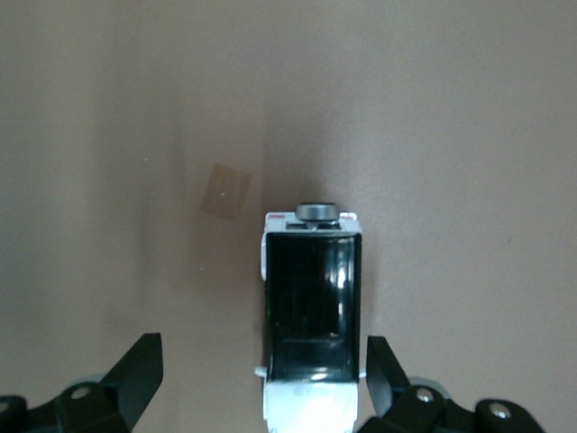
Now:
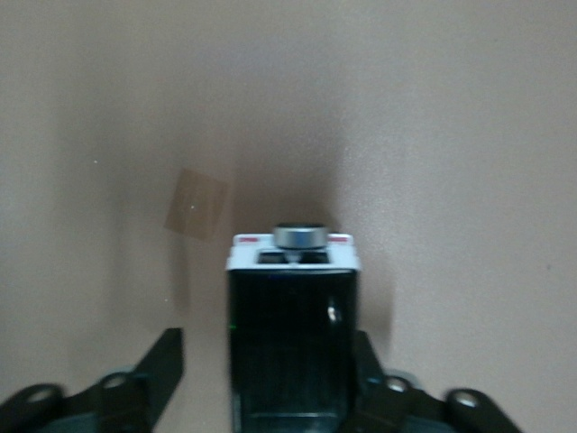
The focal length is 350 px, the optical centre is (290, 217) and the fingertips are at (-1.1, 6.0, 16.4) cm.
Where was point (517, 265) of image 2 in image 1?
[484, 239]
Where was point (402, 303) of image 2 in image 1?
[390, 270]
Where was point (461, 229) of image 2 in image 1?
[437, 210]
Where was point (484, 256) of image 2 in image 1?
[456, 232]
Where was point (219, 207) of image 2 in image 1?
[244, 194]
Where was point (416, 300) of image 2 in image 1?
[401, 268]
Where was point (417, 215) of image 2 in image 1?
[402, 198]
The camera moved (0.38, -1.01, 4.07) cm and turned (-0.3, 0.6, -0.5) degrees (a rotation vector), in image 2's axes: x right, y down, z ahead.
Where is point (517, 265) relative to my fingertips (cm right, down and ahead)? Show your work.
Same point in image 1: (484, 239)
Lens distortion: small
Corrected for the turn = (484, 239) rotated by (0.3, -0.6, 0.5) degrees = (479, 239)
Shift in x = 479 - 517 = -38 px
Pixels from centre = 479 - 290 = 189 px
Depth = (focal length * move right - pixels from centre * move ahead) / shift = (350 * 0.38 - 189 * 4.07) / (-38) = (133 - 769.23) / (-38) = -636.23 / (-38) = 16.7 cm
Right of the camera: about 11.0 cm
Down from the camera: about 2.3 cm
From the fingertips = (right, down, depth) - fingertips = (11.0, 2.3, 16.7) - (-1.1, 6.0, 16.4) = (12.1, -3.7, 0.3) cm
If I closed now, would that point be between the fingertips? no
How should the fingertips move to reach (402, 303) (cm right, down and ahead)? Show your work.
Same point in image 1: (390, 270)
Lens distortion: small
Corrected for the turn = (390, 270) rotated by (0.3, -0.6, 0.5) degrees = (386, 269)
Shift in y = 269 - 303 = -34 px
Pixels from centre = 269 - 217 = 52 px
Depth = (focal length * move down - pixels from centre * move ahead) / shift = (350 * (-1.01) - 52 * 4.07) / (-34) = (-353.5 - 211.64) / (-34) = -565.14 / (-34) = 16.6 cm
Right of the camera = (x - centre x) * depth / focal length = (402 - 290) * 16.6 / 350 = 5.3 cm
Down from the camera = (y - centre y) * depth / focal length = (303 - 217) * 16.6 / 350 = 4.1 cm
From the fingertips = (right, down, depth) - fingertips = (5.3, 4.1, 16.6) - (-1.1, 6.0, 16.4) = (6.4, -1.9, 0.2) cm
If I closed now, would that point be between the fingertips? no
